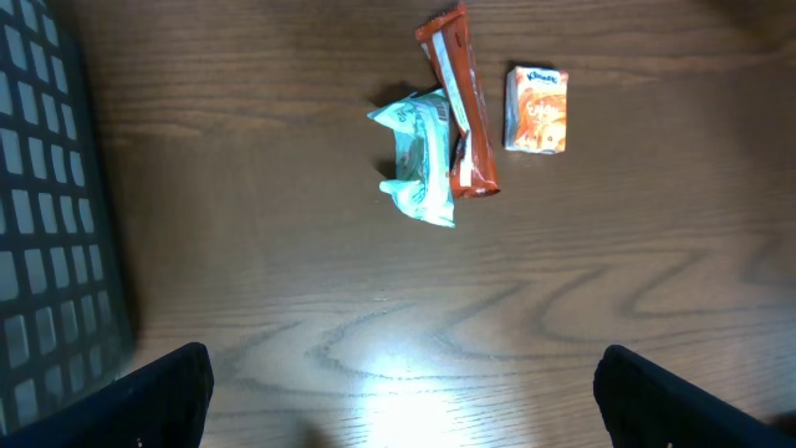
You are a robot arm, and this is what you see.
gripper move toward the packet near (416, 118) (millimetres) = right: 13; up: 3; forward: 271
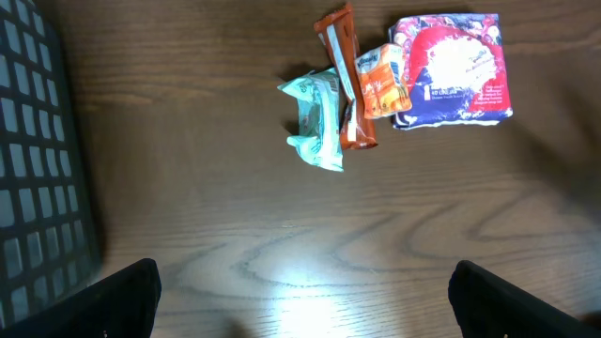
gripper move toward the glossy orange packet near (334, 27) (millimetres) = right: 37; up: 65; forward: 332
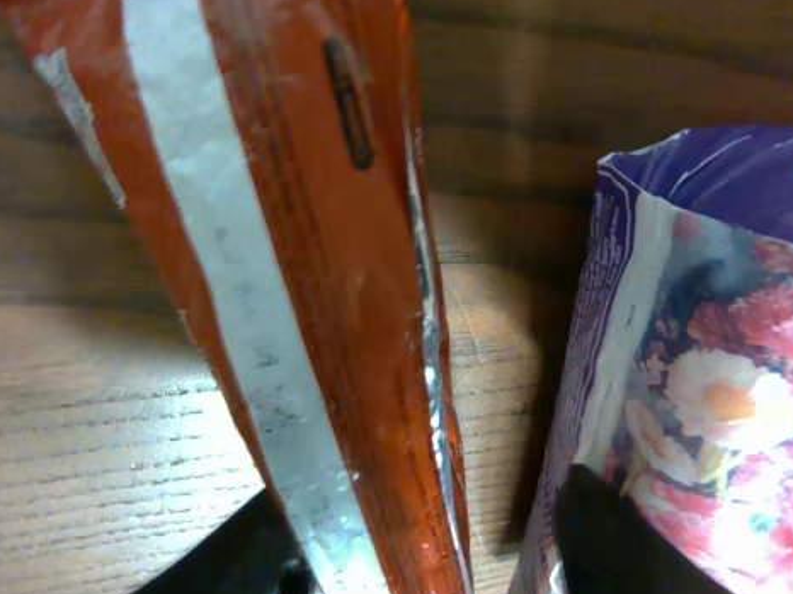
gripper move toward the red snack packet near (237, 92) (millimetres) = left: 18; up: 67; back: 15
